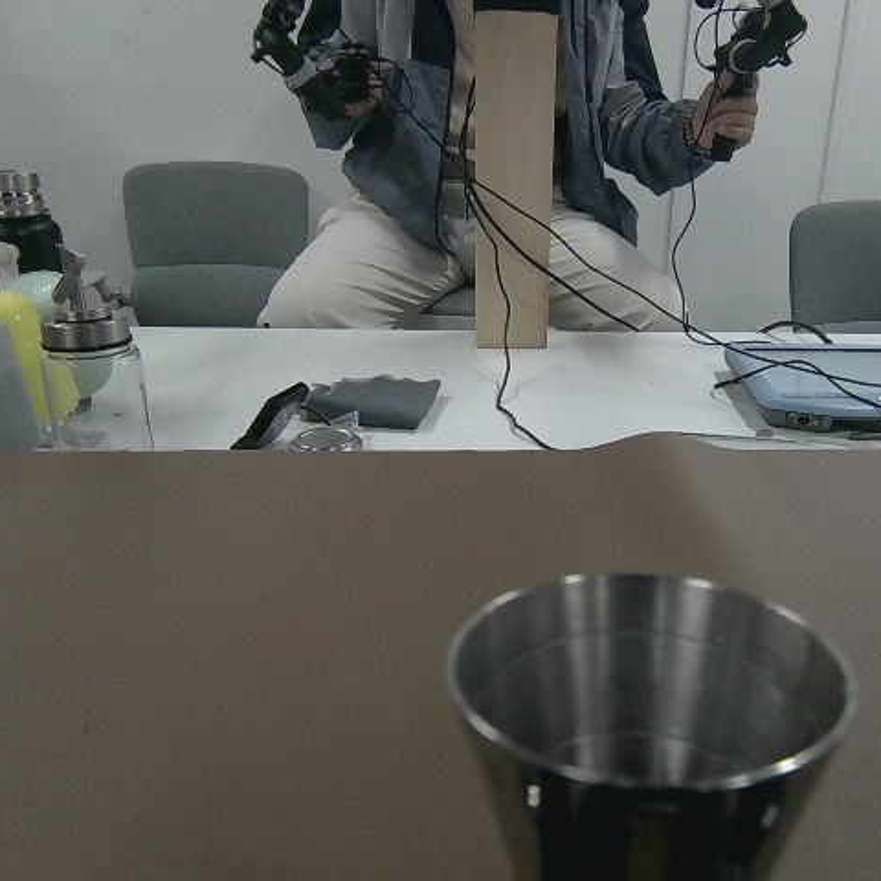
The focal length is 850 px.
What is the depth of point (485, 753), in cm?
19.1
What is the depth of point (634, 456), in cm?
50.6
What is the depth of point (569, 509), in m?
0.450
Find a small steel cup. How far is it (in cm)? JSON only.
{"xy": [652, 709], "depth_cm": 23.4}
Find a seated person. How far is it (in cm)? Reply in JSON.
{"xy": [602, 199], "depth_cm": 146.9}
